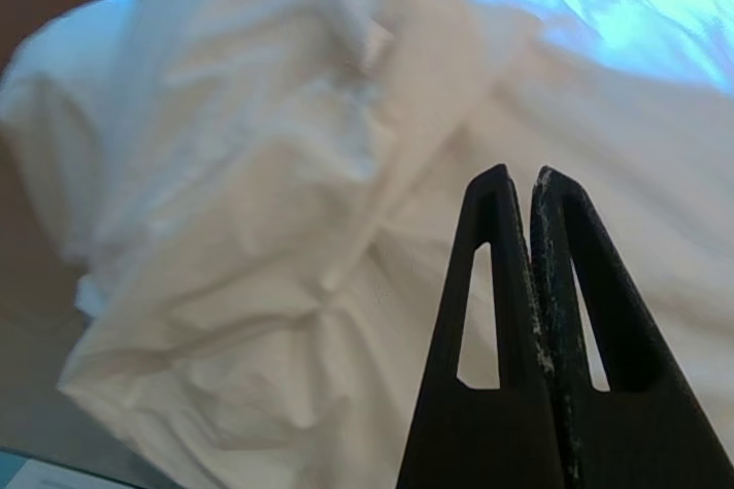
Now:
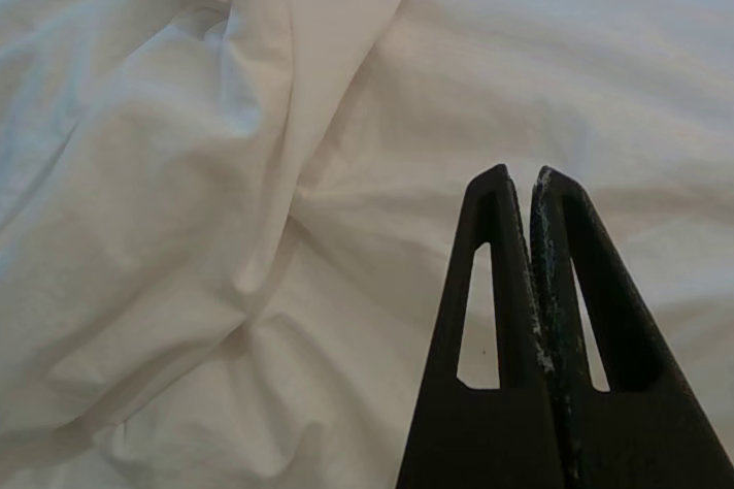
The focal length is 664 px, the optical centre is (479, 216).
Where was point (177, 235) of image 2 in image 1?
[291, 237]
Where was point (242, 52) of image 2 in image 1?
[373, 116]
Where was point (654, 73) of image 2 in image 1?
[669, 198]
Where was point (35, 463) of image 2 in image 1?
[130, 372]
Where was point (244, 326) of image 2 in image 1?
[315, 312]
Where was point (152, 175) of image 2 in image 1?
[286, 192]
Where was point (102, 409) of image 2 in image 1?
[192, 345]
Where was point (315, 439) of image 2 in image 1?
[342, 408]
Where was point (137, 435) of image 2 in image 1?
[212, 371]
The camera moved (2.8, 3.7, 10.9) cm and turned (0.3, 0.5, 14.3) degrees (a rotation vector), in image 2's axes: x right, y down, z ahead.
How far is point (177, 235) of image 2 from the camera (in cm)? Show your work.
Match in image 1: (291, 237)
Lens distortion: small
Without the rotation = (291, 237) rotated by (-0.3, -0.5, -14.3) degrees = (296, 287)
Disparity in x = 296 − 177 = 119 px
Pixels from centre = 296 − 479 = -183 px
Depth = (focal length × move right − pixels from centre × move ahead) / disparity = (664 × 2.8 − (-183) × 10.9) / 119 = (1859.2 − (-1994.7)) / 119 = 3853.9 / 119 = 32.4 cm
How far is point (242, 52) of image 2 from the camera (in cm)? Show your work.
Match in image 1: (373, 116)
Lens distortion: small
Without the rotation = (373, 116) rotated by (-0.3, -0.5, -14.3) degrees = (346, 149)
Disparity in x = 346 − 242 = 104 px
Pixels from centre = 346 − 479 = -133 px
Depth = (focal length × move right − pixels from centre × move ahead) / disparity = (664 × 2.8 − (-133) × 10.9) / 104 = (1859.2 − (-1449.7)) / 104 = 3308.9 / 104 = 31.8 cm
